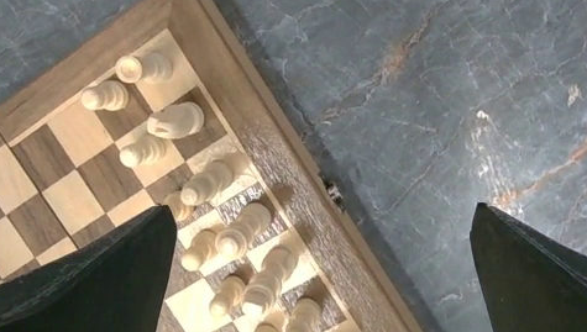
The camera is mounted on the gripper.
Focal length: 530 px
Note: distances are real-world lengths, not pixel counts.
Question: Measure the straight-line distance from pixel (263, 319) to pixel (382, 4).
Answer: My estimate is 18.8 centimeters.

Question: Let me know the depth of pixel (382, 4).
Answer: Around 28.3 centimeters.

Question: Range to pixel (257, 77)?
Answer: It's about 29.1 centimeters away.

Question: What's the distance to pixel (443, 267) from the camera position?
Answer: I'd estimate 30.5 centimeters.

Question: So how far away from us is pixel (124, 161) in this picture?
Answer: Pixel (124, 161) sits about 28.0 centimeters away.

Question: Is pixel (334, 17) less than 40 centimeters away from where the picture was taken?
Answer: yep

